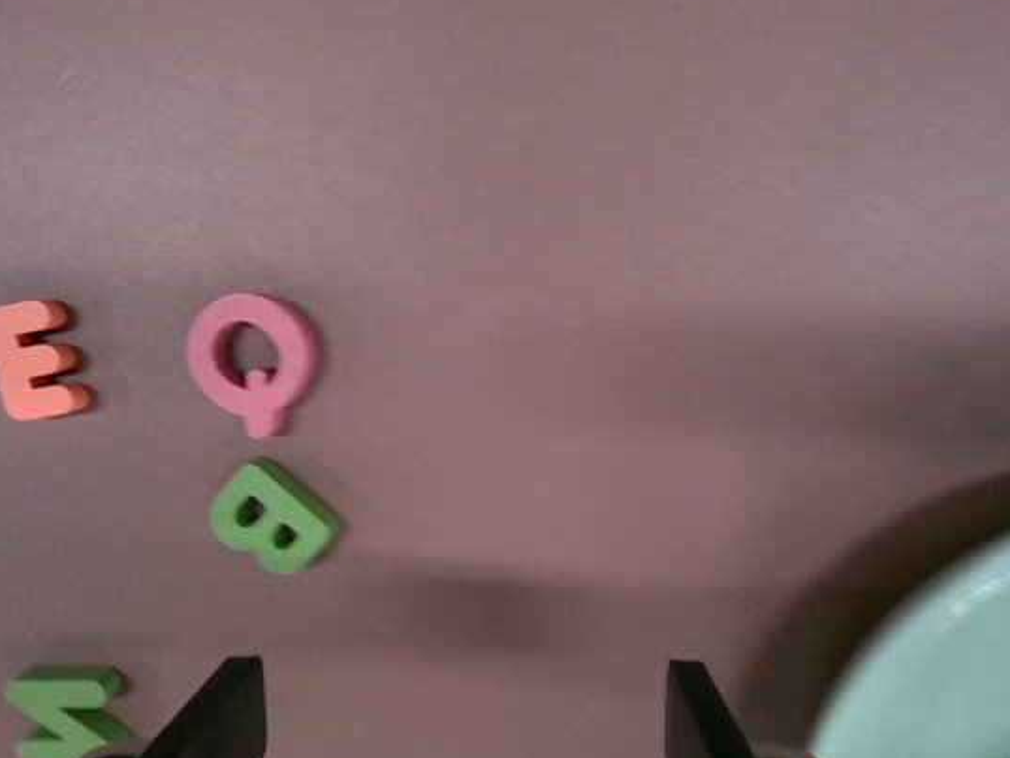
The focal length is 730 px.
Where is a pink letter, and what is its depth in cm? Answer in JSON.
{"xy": [264, 394], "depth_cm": 19.6}
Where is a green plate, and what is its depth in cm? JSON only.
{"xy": [982, 676], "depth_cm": 20.6}
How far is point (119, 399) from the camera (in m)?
0.207
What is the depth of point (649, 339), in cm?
19.6
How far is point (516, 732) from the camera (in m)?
0.224
